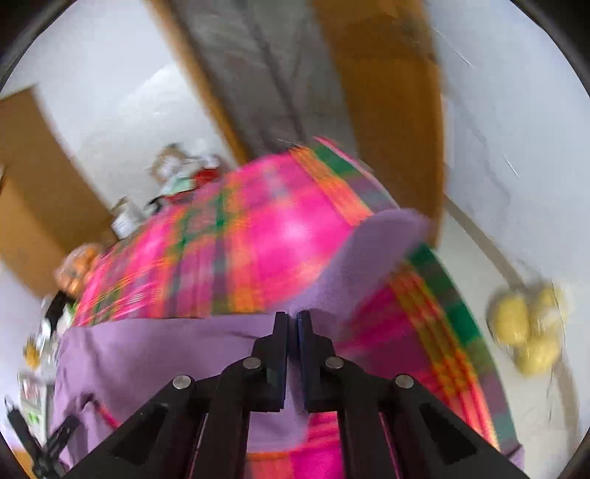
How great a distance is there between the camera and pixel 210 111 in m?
1.00

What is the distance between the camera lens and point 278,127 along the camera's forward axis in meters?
1.41

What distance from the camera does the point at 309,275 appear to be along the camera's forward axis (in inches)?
8.86

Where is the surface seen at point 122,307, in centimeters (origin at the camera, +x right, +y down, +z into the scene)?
(-30.6, 8.7, 31.6)

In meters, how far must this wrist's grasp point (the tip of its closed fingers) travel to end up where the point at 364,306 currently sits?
0.08

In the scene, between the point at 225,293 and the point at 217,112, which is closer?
the point at 225,293

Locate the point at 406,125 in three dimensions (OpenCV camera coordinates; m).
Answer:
(0.454, -0.530, 0.713)

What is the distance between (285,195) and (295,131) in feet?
4.53

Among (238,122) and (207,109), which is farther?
(238,122)

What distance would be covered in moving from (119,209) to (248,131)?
3.409 feet

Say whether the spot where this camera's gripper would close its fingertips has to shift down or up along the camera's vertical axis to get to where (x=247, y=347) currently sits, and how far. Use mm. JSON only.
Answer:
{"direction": "down", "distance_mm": 42}

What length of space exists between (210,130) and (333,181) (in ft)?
3.66

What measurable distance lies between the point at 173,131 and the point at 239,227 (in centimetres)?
115.6

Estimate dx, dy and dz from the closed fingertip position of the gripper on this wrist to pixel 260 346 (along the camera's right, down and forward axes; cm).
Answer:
(-1.5, 0.2, -3.5)

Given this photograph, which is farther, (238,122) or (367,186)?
(238,122)

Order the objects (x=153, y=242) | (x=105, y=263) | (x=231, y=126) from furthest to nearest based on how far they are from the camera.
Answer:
(x=231, y=126)
(x=105, y=263)
(x=153, y=242)

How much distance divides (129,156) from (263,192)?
4.221ft

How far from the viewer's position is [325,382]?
0.07 meters

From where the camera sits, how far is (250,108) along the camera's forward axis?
126.1cm

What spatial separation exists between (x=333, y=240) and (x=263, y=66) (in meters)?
1.49

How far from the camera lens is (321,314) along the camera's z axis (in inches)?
6.24

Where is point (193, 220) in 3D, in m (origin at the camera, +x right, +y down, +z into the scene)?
(-0.189, -0.072, 0.398)

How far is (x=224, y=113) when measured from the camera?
1.09 meters

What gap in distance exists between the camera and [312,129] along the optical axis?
145.6 cm

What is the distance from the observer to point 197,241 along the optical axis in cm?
34.3

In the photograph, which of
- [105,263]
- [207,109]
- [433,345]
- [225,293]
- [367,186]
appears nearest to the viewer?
[433,345]

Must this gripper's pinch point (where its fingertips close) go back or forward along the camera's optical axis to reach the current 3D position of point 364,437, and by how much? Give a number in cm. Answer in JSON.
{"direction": "back", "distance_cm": 8.4}
